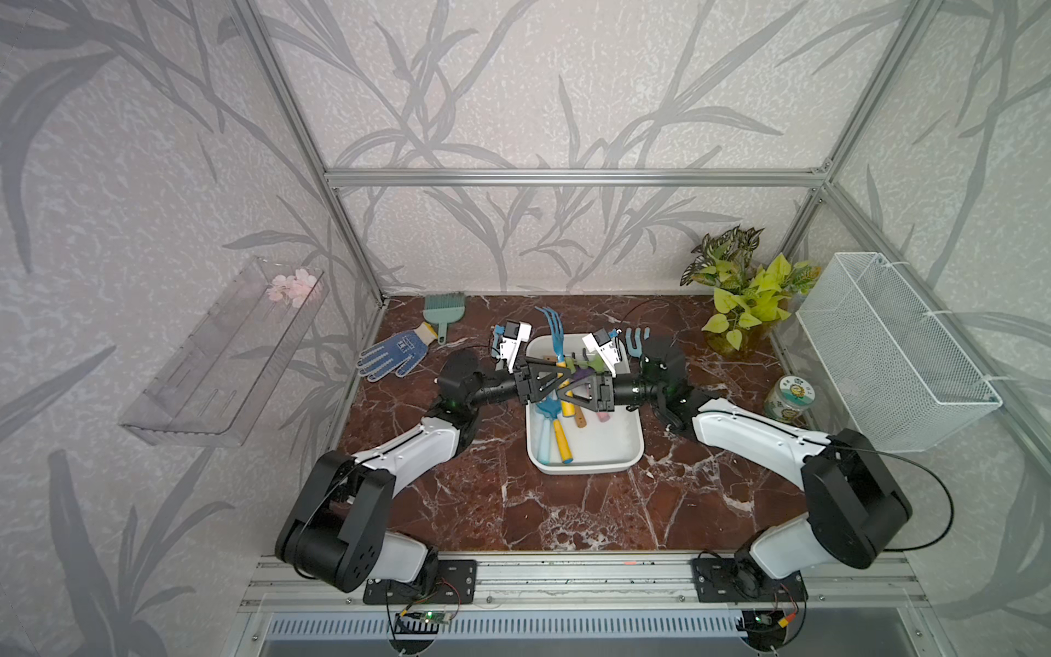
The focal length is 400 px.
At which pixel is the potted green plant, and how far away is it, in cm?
(751, 296), 90.2 cm
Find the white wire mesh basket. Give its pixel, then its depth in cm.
(898, 399), 94.4 cm
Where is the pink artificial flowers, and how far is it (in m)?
(300, 288), 0.769 m
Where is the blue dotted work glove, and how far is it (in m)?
(406, 349), 1.099 m
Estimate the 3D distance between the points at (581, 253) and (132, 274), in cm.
91.0
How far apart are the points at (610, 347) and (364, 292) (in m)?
0.827
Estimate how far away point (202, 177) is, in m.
0.653
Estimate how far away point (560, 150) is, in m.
0.937
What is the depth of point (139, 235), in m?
0.556
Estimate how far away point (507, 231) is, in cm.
110.4
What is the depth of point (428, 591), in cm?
68.1
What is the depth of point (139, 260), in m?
0.557
